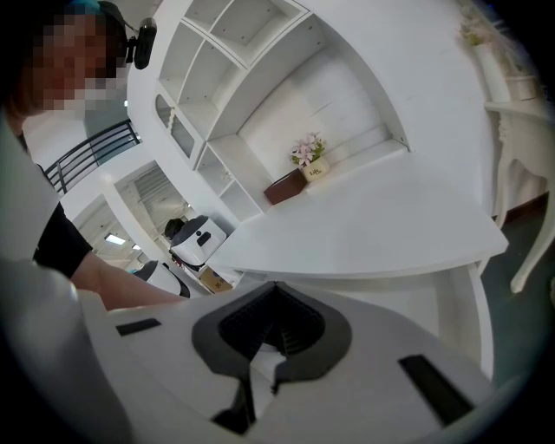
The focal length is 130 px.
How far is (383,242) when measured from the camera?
0.155m

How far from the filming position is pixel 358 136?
18.70 inches

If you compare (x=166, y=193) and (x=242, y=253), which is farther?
(x=166, y=193)

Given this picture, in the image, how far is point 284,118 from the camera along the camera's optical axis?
0.569 meters

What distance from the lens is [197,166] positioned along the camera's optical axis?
0.740 metres

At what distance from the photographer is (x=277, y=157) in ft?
2.410

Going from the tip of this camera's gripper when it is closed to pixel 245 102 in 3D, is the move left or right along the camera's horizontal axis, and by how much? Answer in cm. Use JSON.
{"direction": "left", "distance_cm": 14.0}

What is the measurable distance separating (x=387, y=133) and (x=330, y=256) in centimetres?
60.0

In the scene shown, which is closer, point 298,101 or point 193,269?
point 298,101

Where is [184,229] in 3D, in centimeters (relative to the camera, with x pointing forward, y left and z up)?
(117.7, 96.0, -10.2)

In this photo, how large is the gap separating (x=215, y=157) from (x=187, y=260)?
1.057 metres

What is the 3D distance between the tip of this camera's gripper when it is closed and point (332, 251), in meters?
0.141

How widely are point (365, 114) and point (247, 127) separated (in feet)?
2.074

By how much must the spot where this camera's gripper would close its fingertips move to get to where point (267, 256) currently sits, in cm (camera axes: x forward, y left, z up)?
(22.6, 1.9, -4.3)

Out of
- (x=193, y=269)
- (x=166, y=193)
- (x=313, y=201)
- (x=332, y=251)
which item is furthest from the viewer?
(x=166, y=193)

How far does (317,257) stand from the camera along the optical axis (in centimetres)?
21.8

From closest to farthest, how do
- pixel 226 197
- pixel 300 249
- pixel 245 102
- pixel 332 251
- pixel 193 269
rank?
1. pixel 332 251
2. pixel 300 249
3. pixel 245 102
4. pixel 226 197
5. pixel 193 269

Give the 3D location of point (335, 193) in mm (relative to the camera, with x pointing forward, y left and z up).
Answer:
(378, -177, 79)

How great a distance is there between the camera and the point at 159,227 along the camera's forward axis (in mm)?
4099

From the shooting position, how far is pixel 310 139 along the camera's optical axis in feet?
1.628

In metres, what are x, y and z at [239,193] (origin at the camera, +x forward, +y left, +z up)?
(0.969, 0.290, 0.197)

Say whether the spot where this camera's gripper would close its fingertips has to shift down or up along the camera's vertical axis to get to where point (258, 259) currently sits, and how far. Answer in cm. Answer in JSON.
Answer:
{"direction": "down", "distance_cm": 5.7}

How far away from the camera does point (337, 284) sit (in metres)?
0.281

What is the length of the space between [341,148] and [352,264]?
1.939 ft

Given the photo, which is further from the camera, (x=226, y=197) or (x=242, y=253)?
(x=226, y=197)

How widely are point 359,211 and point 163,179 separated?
3660 mm

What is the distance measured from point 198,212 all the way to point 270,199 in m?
1.682
